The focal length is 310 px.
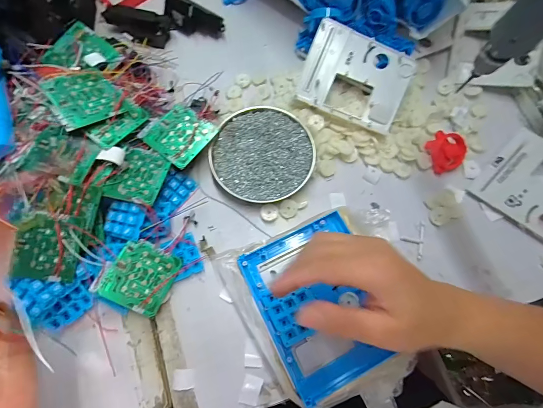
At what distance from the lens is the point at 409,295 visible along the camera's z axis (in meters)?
0.202

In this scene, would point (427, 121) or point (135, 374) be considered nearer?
point (135, 374)

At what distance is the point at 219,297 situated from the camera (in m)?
0.378

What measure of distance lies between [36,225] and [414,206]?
460mm

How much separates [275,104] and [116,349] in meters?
0.373

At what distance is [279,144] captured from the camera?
0.426m

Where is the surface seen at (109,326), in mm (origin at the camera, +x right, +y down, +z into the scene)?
(-186, 140, 358)

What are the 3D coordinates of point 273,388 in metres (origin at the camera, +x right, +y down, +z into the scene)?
(0.003, 0.206, 0.349)

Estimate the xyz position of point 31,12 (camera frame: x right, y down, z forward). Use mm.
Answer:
(-322, -256, 417)

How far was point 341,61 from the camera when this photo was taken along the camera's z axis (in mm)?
437

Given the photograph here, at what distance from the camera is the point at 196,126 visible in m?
0.405

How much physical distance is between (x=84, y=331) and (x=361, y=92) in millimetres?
469

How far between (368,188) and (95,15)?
0.501 meters

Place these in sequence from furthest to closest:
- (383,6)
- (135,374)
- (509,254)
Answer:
(383,6)
(509,254)
(135,374)

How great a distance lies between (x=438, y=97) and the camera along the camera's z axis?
468 mm

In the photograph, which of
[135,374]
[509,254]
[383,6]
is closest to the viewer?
[135,374]

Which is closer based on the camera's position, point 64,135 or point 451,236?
point 64,135

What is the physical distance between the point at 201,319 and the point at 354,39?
41.9 cm

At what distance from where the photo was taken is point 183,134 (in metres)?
0.399

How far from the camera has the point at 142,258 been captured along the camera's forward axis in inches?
14.31

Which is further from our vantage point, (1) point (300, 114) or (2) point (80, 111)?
(1) point (300, 114)

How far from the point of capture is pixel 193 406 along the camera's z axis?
1.129ft

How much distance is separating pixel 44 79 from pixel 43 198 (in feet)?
0.449
